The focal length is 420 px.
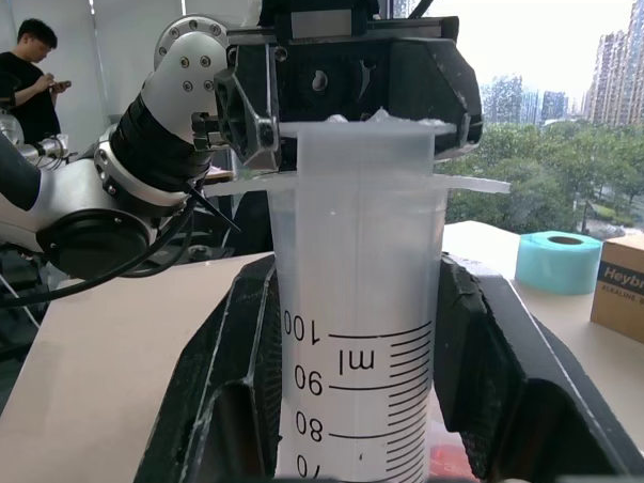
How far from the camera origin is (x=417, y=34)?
0.130 m

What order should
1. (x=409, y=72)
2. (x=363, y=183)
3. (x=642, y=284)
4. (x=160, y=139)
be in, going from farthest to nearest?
(x=642, y=284) > (x=160, y=139) > (x=409, y=72) > (x=363, y=183)

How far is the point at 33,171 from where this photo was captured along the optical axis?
0.834ft

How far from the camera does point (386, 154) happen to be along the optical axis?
7.1 centimetres

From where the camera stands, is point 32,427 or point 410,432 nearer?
point 410,432

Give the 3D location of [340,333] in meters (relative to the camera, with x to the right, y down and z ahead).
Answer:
(0.003, 0.017, 0.077)

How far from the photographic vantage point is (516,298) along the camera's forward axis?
0.073 metres

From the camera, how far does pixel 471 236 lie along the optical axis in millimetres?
777

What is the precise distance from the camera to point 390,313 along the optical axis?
77mm

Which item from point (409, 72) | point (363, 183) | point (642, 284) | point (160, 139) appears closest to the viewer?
point (363, 183)

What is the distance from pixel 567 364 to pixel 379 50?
10.6cm

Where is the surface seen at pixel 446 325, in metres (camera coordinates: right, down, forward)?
(0.023, 0.016, 0.079)

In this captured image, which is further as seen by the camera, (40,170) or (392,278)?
(40,170)

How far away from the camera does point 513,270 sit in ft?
1.965

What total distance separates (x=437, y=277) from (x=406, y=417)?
2.9 cm

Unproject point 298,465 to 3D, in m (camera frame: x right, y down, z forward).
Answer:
(-0.005, 0.047, 0.088)

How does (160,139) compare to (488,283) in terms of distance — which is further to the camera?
(160,139)

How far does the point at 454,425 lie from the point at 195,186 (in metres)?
0.236

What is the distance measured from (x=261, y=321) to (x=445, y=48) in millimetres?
94

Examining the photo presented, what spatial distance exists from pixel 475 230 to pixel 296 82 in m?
0.738

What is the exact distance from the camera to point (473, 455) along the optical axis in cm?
7.3

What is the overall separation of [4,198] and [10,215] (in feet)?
0.036

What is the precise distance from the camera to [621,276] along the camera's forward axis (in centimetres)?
42.7
